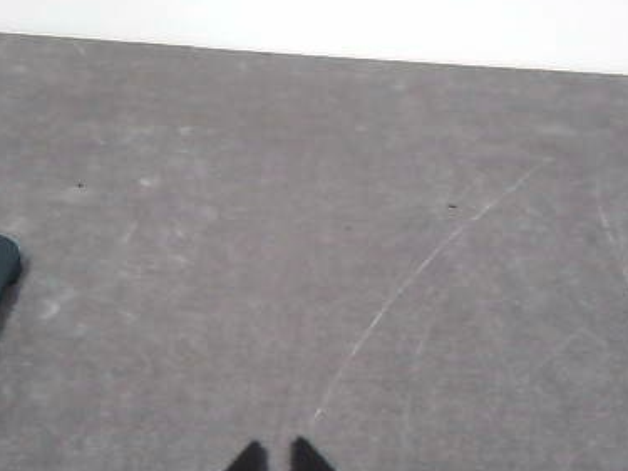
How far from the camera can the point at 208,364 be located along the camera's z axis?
0.32 metres

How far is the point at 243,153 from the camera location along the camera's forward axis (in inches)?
20.00

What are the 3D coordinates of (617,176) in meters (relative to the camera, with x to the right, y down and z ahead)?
(0.208, -0.040, 0.536)

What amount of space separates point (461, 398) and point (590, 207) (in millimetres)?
224

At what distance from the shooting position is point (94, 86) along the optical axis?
1.919ft

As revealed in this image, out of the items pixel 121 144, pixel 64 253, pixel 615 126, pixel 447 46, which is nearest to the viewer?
pixel 64 253

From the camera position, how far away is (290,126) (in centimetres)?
55.8

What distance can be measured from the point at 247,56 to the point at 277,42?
0.105ft

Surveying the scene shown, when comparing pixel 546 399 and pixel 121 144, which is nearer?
pixel 546 399

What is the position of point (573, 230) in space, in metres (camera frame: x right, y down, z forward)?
(0.154, -0.002, 0.460)

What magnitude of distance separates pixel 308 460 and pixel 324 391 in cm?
20.2

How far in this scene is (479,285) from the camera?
1.298ft

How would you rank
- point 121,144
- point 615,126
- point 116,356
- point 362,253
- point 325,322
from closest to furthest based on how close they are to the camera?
1. point 116,356
2. point 325,322
3. point 362,253
4. point 121,144
5. point 615,126

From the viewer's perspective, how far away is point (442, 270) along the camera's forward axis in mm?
405

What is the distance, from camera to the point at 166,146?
1.651 feet

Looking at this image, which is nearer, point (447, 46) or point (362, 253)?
point (362, 253)

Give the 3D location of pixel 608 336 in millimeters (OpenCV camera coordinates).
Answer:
(141, 49, 368)

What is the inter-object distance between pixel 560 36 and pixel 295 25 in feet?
0.79

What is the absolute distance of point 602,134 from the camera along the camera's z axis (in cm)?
60.6

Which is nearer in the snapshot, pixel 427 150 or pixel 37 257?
pixel 37 257

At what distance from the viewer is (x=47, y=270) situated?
0.36 meters

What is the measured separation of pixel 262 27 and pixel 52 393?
473 mm

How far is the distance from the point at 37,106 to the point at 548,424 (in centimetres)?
40.7
